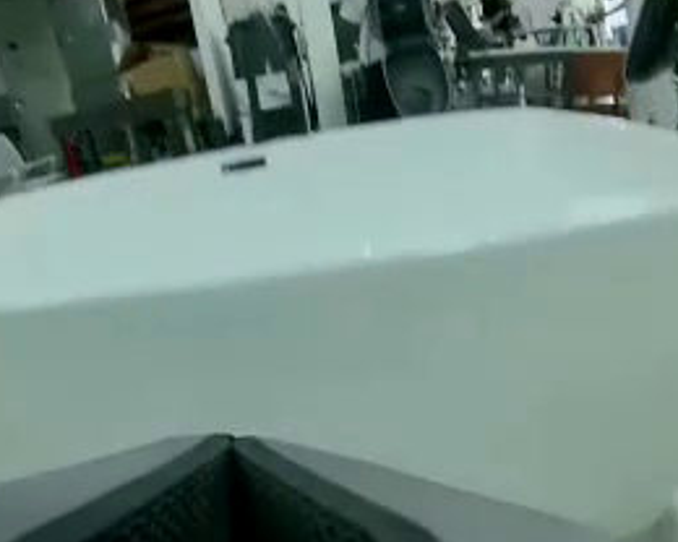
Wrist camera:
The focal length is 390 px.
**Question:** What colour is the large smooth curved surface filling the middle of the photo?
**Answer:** White

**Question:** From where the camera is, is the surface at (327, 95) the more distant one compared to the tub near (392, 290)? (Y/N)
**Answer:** Y

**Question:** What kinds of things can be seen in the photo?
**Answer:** A white tub, dark gripper parts, a table, a chair and a cardboard box

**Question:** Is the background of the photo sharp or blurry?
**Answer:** The background is blurry, with little fine detail visible.

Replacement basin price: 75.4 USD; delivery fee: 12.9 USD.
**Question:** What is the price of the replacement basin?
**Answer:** The replacement basin costs 75.4 USD.

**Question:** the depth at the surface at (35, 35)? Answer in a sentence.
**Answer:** The surface at (35, 35) sits about 3.54m away.

